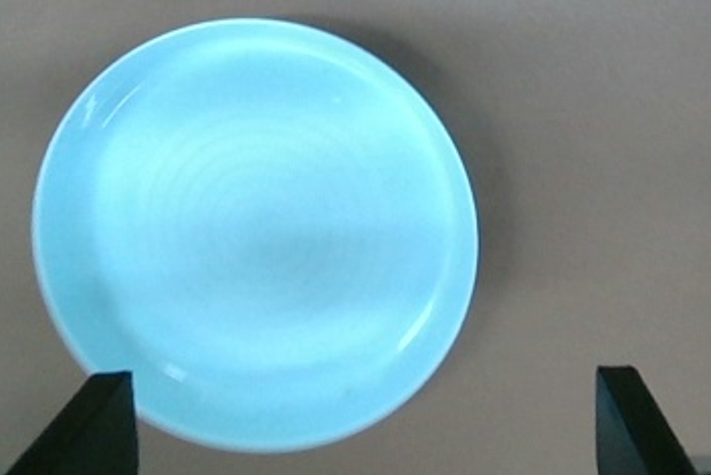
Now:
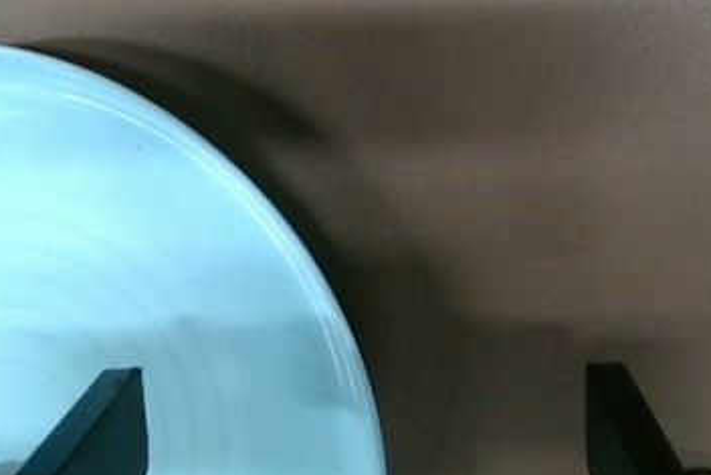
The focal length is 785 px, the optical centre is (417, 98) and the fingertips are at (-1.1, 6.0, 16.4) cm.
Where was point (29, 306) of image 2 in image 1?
[286, 175]
